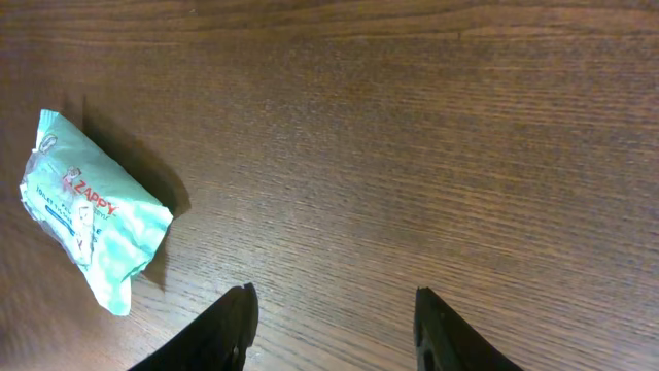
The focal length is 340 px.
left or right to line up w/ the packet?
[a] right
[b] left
b

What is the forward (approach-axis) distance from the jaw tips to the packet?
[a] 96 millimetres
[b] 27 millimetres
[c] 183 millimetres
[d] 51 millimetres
a

